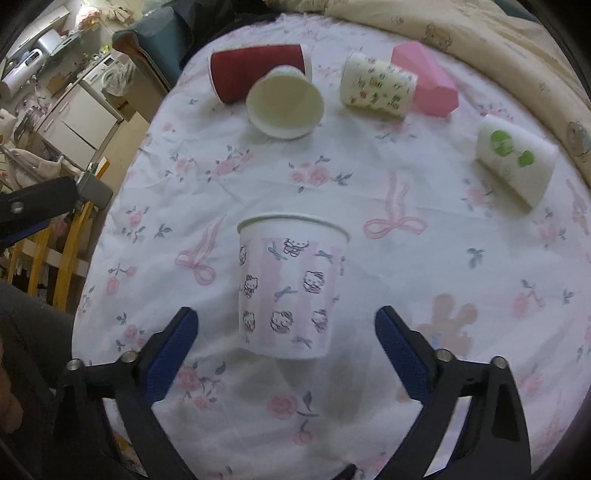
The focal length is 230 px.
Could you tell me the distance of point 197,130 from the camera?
10.44 inches

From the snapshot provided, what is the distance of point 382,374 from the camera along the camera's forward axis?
120 millimetres

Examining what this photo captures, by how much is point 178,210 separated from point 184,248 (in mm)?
50

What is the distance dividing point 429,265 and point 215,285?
6.43 inches

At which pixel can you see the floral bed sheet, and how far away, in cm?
(424, 280), 13.6 cm

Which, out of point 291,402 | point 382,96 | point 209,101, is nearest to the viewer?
point 291,402

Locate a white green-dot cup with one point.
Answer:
(515,161)

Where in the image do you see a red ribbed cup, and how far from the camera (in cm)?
(258, 72), 21.8 cm

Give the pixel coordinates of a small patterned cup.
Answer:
(376, 88)

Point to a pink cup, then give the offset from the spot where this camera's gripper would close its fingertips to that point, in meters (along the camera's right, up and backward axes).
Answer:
[424, 81], offset (0.146, 0.211, -0.030)

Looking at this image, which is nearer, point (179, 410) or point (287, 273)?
point (287, 273)

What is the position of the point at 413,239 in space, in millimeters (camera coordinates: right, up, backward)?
(94, 5, -149)

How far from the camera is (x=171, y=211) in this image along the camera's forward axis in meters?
0.22

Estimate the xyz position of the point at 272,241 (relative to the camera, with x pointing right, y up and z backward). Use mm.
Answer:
(-7, 2, -110)

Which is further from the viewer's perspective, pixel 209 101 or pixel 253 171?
pixel 209 101

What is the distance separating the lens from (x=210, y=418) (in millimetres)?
129

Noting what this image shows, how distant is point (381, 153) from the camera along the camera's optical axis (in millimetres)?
181

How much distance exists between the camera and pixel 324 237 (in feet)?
0.37

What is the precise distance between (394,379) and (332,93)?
0.30 meters

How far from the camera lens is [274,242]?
0.360 ft

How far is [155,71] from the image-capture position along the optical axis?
0.33 m

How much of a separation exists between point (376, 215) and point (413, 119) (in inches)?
5.20
